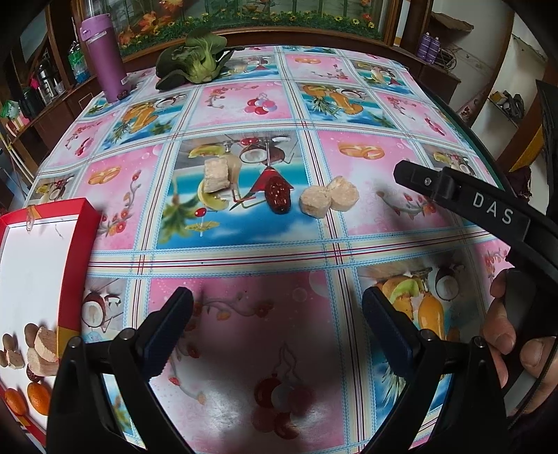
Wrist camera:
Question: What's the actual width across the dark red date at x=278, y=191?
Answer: To grasp the dark red date at x=278, y=191, the gripper must open about 1.8 cm.

